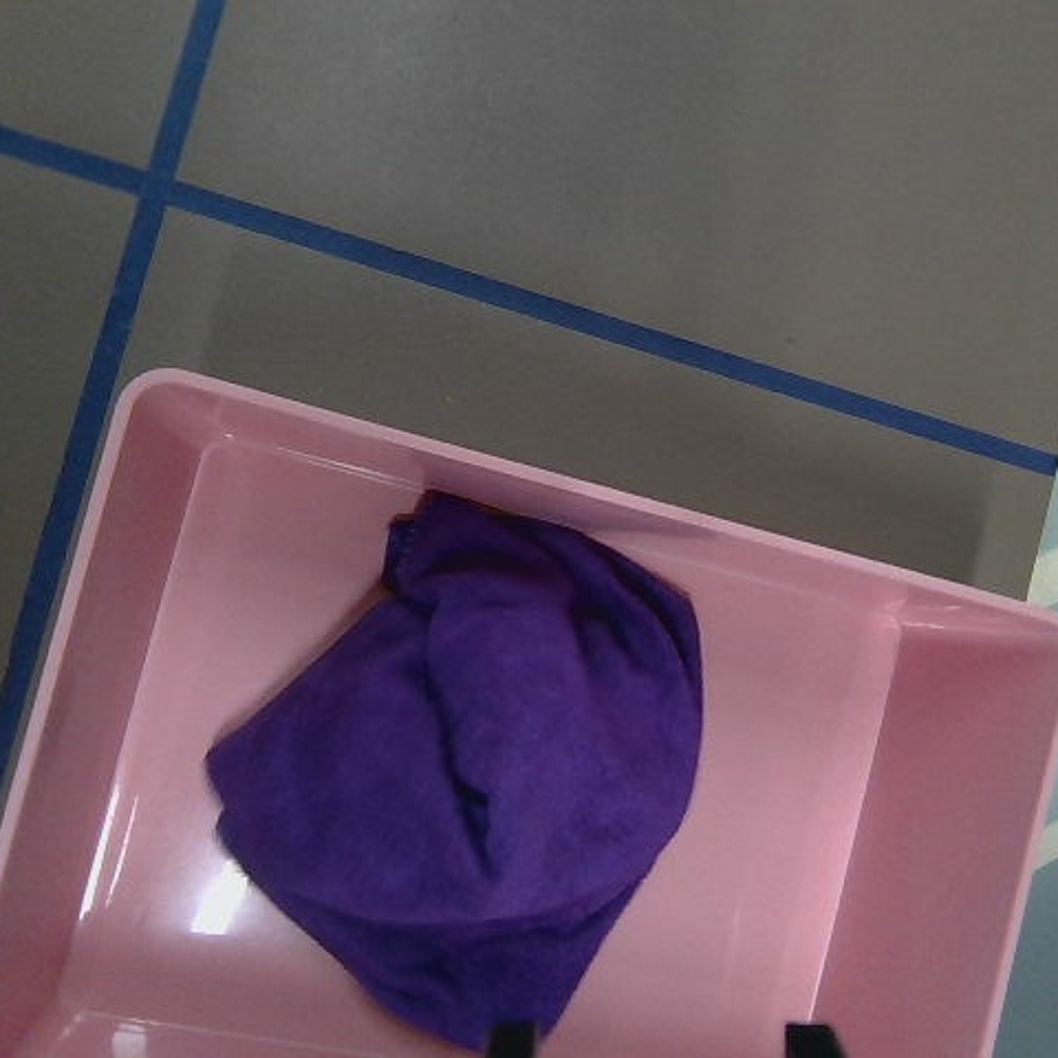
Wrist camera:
the pink tray depth from viewpoint (meters) ... 0.439
depth to the purple cloth (meters) ... 0.369
the purple cloth - width (meters) ... 0.149
